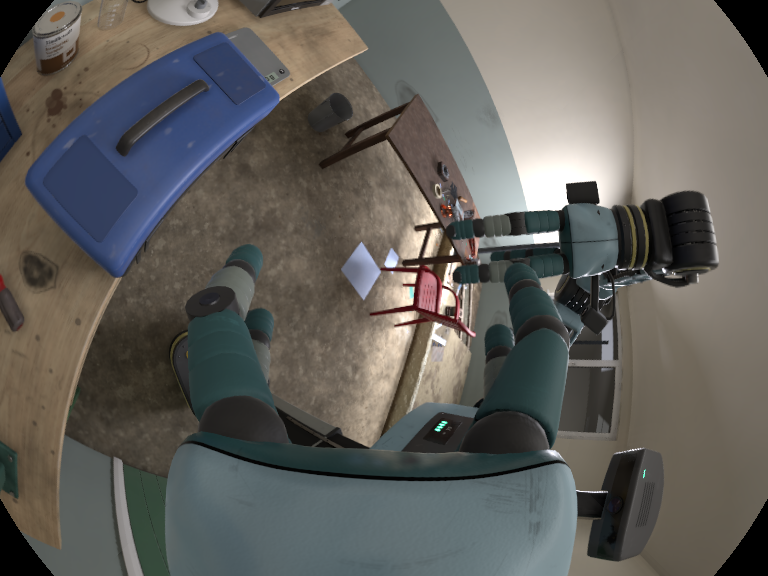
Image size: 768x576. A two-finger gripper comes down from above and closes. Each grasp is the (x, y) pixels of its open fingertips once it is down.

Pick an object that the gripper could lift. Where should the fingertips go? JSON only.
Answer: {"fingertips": [[155, 104], [172, 122]]}

